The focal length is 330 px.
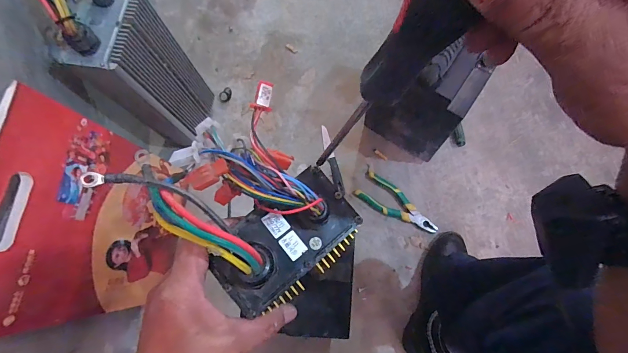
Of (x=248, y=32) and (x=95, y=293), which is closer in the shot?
(x=95, y=293)

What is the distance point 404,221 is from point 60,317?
0.616 m

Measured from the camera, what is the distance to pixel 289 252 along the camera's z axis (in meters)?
0.267

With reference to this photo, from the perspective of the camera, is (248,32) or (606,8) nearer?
(606,8)

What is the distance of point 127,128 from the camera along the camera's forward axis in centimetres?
69.3

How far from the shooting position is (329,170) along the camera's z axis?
769 millimetres

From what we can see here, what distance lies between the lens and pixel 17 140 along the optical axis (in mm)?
385

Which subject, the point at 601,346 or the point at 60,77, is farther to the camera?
the point at 60,77

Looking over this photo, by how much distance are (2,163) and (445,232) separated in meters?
0.744

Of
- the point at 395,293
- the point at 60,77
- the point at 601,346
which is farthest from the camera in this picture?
the point at 395,293

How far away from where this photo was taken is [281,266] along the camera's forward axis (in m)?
0.264

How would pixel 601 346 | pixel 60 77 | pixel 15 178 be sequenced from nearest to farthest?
pixel 601 346
pixel 15 178
pixel 60 77

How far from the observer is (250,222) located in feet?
0.881

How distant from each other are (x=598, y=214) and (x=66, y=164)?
1.791 feet

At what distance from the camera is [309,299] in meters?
0.459

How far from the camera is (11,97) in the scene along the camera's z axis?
1.236 ft

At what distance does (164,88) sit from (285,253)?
44.9cm

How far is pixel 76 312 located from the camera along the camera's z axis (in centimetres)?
47.5

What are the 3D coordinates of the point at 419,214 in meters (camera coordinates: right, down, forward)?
(0.237, 0.085, 0.732)

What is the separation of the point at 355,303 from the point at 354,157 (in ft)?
1.064

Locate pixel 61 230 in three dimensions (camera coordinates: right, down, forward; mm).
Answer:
(-327, 72, 446)

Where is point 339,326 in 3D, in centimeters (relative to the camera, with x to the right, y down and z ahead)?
(3.6, 21.0, 45.7)

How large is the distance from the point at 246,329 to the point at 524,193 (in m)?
0.723
